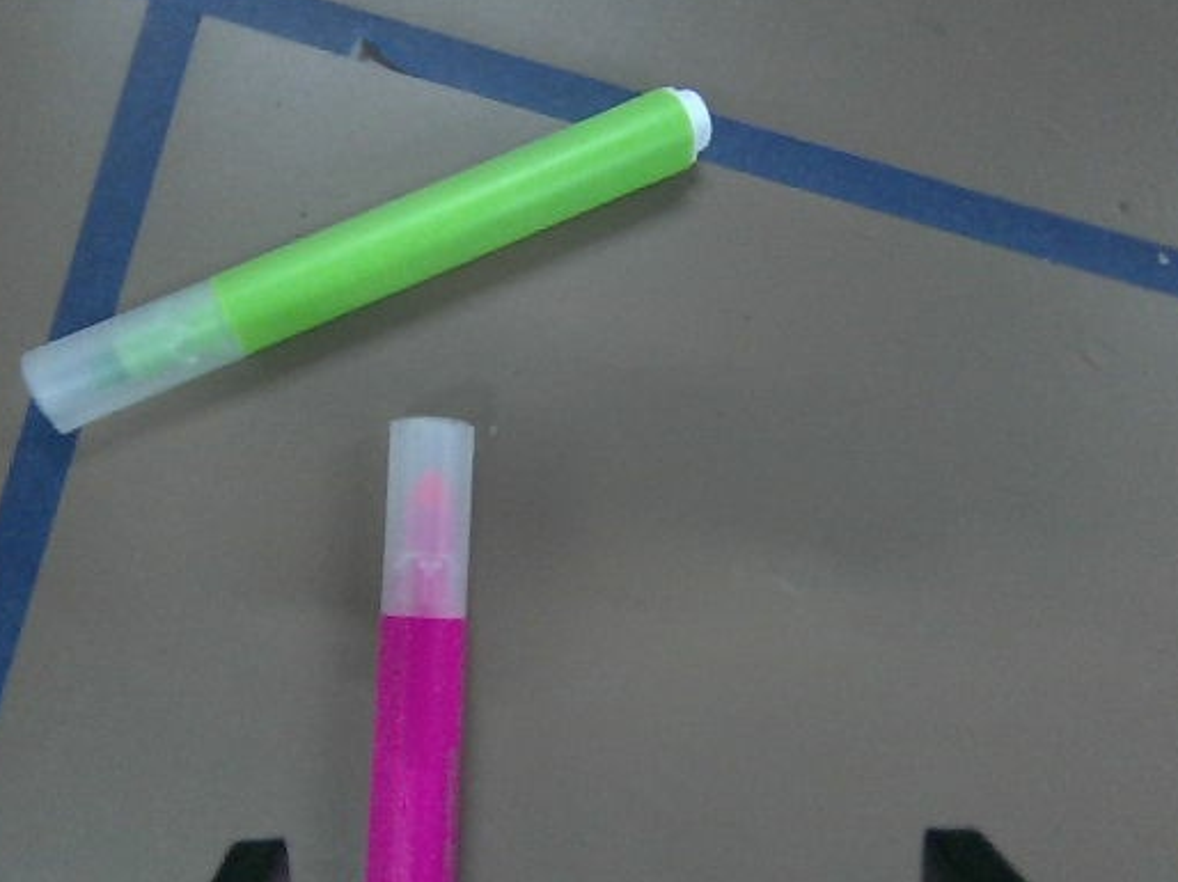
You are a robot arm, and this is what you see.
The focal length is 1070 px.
- From this view, does the green pen @ (619, 150) appear narrower than 3.3 cm?
- yes
- Relative to the green pen @ (619, 150), where is the pink pen @ (427, 537) along the camera's left/right, up/down and forward/back axes?
- left by 3.5 cm, then down by 7.1 cm, then back by 1.0 cm
